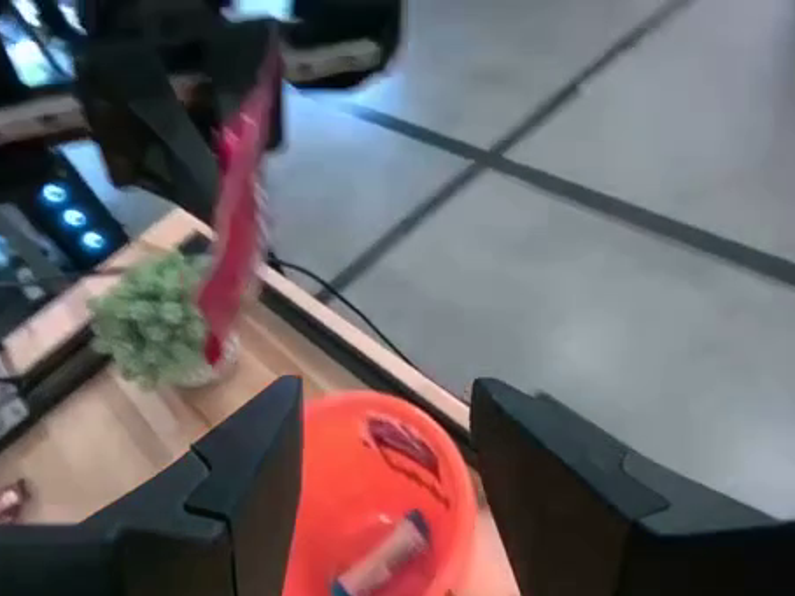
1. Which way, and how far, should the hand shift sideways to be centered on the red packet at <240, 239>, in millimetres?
Looks like 40 mm left.
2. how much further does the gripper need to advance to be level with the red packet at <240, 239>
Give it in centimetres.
About 5 cm.
